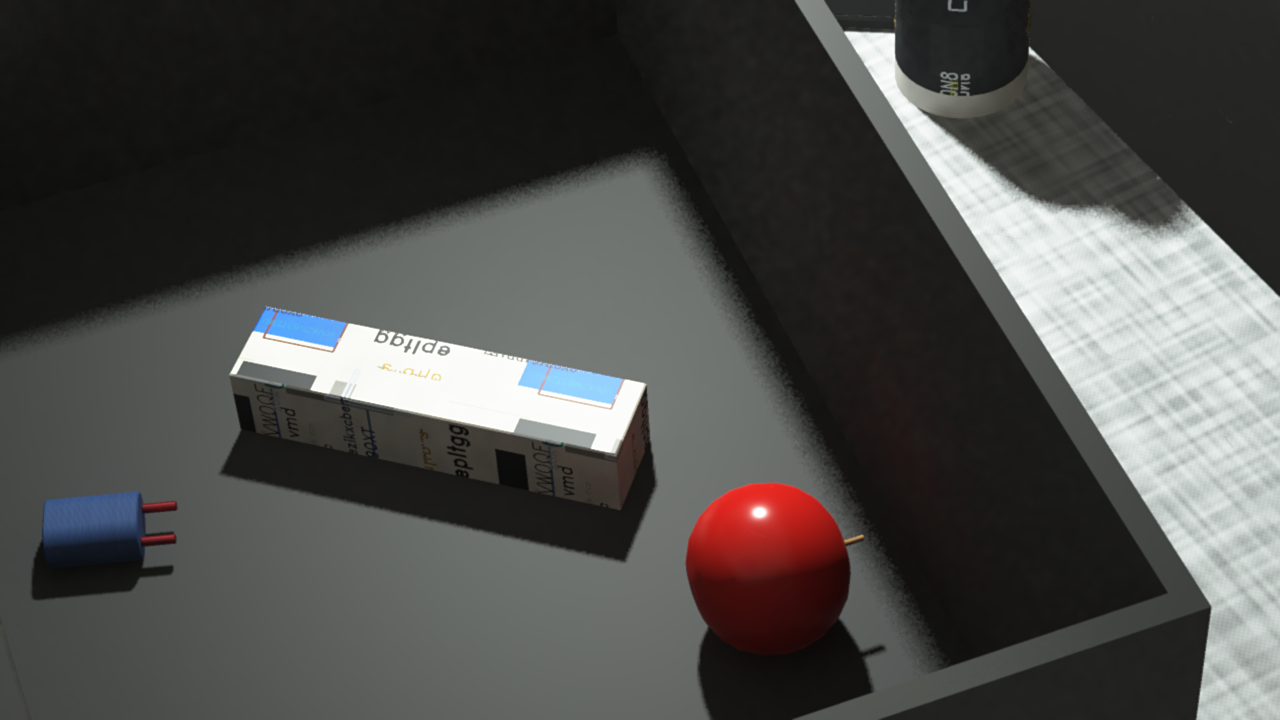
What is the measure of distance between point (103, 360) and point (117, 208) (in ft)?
0.33

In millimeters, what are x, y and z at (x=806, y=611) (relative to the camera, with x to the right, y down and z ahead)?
(68, 103, 1314)

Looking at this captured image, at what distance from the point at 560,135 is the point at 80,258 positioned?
0.24m

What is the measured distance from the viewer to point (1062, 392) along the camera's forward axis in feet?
3.81

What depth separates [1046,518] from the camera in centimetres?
119.8

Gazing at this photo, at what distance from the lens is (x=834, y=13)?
5.327 ft

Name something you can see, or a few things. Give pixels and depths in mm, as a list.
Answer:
- plug [99,529]: 1394 mm

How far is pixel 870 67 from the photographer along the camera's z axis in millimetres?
1607

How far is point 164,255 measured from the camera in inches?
60.50

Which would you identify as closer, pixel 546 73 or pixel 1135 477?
pixel 1135 477

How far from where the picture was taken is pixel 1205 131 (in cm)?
173.2

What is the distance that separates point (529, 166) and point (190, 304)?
0.592 ft

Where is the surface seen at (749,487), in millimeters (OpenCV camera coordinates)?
(46, 53, 1336)

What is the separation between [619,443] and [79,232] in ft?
1.06

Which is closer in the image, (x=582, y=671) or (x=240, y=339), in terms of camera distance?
(x=582, y=671)

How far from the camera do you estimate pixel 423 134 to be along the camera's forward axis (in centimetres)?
158.5

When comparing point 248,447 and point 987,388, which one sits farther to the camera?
point 248,447

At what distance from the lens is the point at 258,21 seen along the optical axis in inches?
60.56
